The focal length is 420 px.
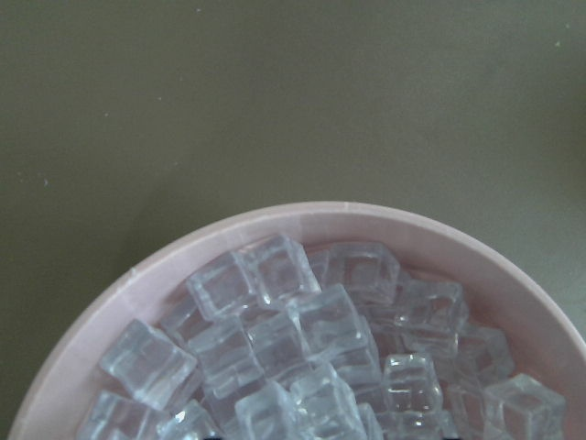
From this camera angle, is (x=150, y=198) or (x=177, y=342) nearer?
(x=177, y=342)

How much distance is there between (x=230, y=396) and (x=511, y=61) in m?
0.239

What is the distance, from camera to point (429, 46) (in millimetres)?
246

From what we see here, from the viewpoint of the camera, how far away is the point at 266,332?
171 mm

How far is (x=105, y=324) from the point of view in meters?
0.140

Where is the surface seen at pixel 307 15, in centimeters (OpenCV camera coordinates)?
(0.7, -11.6, 24.1)

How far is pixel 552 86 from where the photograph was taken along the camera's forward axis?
25.1 cm

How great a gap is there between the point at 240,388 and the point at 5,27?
22.4 cm

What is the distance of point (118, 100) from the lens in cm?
22.9

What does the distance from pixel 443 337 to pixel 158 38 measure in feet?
0.685

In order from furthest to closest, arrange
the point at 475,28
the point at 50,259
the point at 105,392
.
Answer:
1. the point at 475,28
2. the point at 50,259
3. the point at 105,392

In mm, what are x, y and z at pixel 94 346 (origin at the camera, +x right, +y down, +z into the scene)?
(-68, 44, 144)

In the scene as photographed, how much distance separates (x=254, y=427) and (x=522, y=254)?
0.580ft

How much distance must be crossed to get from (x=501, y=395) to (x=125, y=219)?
0.194 m

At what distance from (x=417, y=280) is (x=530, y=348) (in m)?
0.048

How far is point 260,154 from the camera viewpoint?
234 millimetres

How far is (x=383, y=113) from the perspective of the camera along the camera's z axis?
0.792ft

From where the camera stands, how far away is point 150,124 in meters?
0.230

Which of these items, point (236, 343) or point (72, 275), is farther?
point (72, 275)

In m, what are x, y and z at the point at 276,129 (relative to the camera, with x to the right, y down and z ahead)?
(-0.010, -0.049, 0.236)

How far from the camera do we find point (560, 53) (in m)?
0.252

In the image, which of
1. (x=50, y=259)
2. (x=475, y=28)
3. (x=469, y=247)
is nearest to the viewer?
(x=469, y=247)
